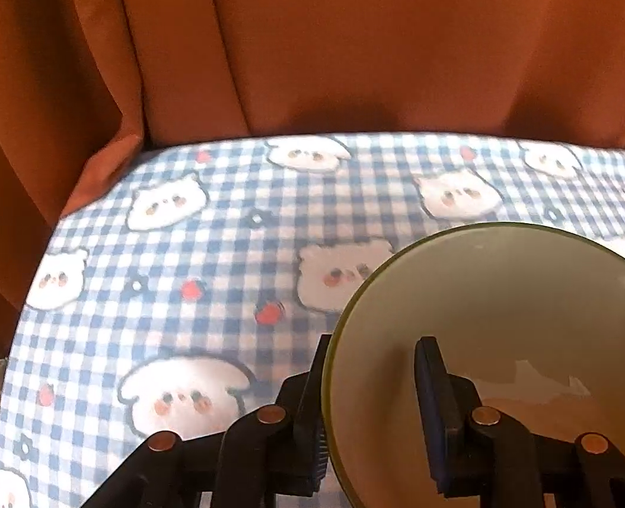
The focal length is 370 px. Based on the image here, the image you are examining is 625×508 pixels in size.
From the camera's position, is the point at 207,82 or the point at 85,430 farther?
the point at 207,82

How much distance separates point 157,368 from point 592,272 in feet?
1.036

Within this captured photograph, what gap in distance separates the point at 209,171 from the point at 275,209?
0.373 ft

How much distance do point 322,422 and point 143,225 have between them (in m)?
0.368

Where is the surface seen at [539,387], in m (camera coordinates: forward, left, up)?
(0.117, -0.088, -0.054)

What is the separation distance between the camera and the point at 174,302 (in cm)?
32.7

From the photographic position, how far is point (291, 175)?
419 mm

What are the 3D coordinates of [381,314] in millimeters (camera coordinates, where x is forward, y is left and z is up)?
(112, -21, -19)

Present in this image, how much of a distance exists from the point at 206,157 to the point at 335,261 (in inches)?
9.09

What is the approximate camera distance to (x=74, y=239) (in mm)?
382

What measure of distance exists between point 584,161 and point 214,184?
522 millimetres

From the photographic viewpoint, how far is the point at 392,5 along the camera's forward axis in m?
0.313

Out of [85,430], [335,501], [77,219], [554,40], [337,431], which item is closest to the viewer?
[337,431]

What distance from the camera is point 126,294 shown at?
334mm

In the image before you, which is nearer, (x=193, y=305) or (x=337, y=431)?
(x=337, y=431)

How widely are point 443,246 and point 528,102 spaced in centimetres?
42.4

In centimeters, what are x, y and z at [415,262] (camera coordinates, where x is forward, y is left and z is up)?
(11.8, -3.4, -0.3)

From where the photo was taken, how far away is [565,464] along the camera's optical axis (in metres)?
0.055

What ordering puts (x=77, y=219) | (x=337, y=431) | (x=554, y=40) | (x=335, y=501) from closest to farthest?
(x=337, y=431)
(x=335, y=501)
(x=554, y=40)
(x=77, y=219)

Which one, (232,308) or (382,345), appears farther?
(232,308)

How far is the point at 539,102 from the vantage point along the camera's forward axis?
399 mm

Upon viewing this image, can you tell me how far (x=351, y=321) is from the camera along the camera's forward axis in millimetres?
104

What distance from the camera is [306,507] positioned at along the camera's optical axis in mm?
219
